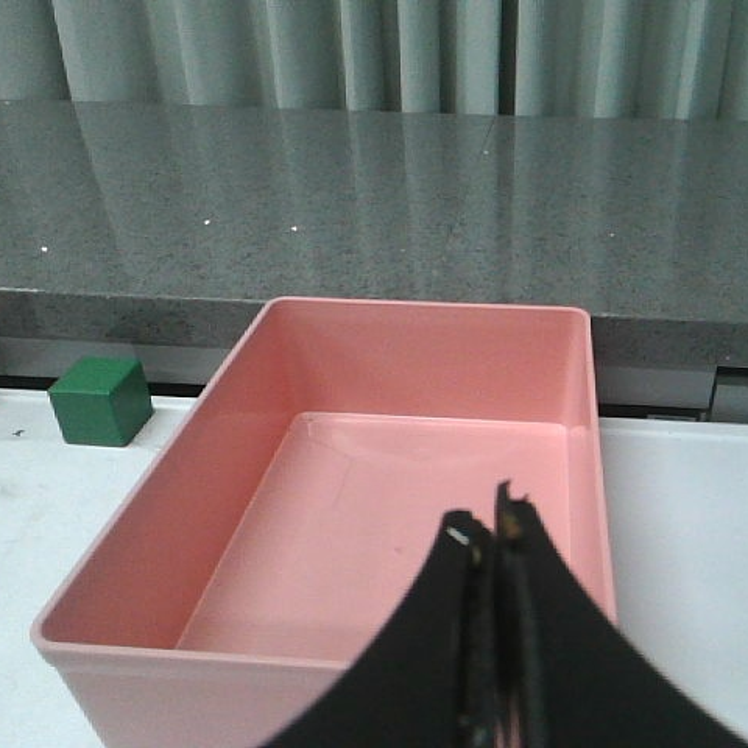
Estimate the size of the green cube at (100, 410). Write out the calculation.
Real size ≈ 6.6 cm
Endpoints: (100, 359), (100, 444)
Apparent size = 444 − 359 = 85 px
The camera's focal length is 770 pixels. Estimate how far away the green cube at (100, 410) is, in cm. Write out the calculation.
Distance = focal length × real size ÷ apparent size = 770 × 6.6 ÷ 85 = 59.8 cm
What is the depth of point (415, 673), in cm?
7.2
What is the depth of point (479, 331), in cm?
56.8
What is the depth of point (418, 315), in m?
0.565
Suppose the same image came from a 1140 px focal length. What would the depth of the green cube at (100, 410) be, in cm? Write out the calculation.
Distance = focal length × real size ÷ apparent size = 1140 × 6.6 ÷ 85 = 88.5 cm
